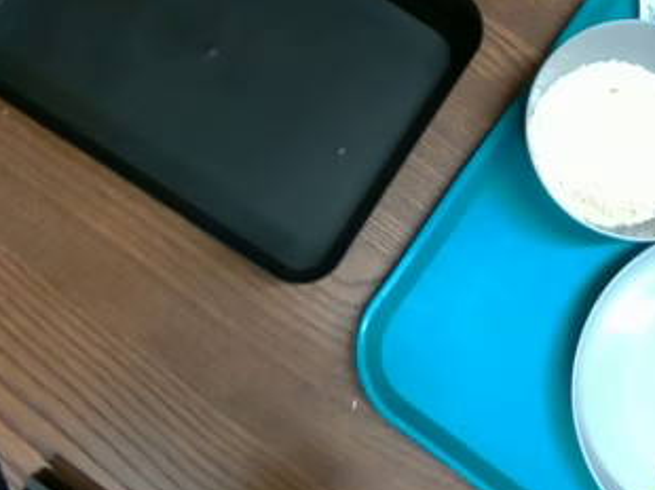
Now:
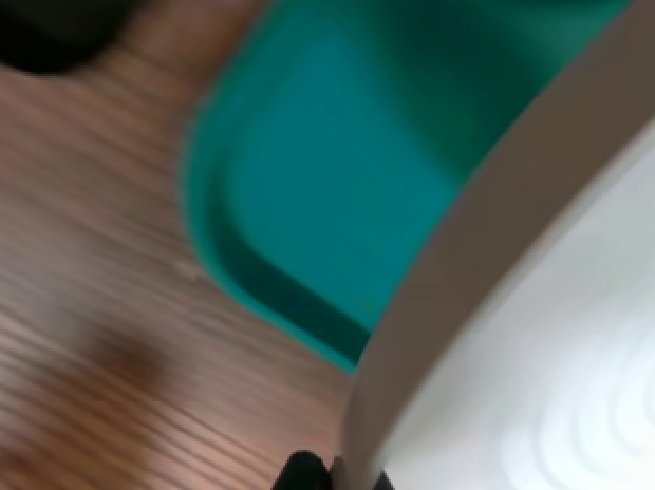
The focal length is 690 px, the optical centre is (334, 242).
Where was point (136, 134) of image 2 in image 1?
[330, 322]
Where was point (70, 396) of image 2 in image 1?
[278, 487]
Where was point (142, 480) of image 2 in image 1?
out of view
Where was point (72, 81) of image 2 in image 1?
[298, 293]
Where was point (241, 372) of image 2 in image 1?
[386, 477]
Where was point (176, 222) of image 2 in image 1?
[349, 374]
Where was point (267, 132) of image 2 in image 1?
[403, 321]
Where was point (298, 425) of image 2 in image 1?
out of view
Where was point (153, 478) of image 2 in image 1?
out of view
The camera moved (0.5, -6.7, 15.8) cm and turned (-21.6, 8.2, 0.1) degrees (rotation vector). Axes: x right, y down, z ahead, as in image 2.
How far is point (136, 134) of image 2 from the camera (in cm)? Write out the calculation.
In image 1: (330, 322)
Lens distortion: small
Corrected for the turn = (330, 322) rotated by (21.6, -8.2, -0.1) degrees = (228, 56)
Parallax in x = 228 - 136 = 92 px
Pixels from centre = 228 - 334 = -106 px
Depth = (focal length × move right - pixels from centre × move ahead) / parallax = (690 × 0.5 - (-106) × 15.8) / 92 = (345 - (-1674.8)) / 92 = 2019.8 / 92 = 22.0 cm
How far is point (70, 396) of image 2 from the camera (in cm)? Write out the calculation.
In image 1: (278, 487)
Lens distortion: small
Corrected for the turn = (278, 487) rotated by (21.6, -8.2, -0.1) degrees = (182, 219)
Parallax in y = 219 - 396 = -177 px
Pixels from centre = 219 - 242 = -23 px
Depth = (focal length × move down - pixels from centre × move ahead) / parallax = (690 × (-6.7) - (-23) × 15.8) / (-177) = (-4623 - (-363.4)) / (-177) = -4259.6 / (-177) = 24.1 cm
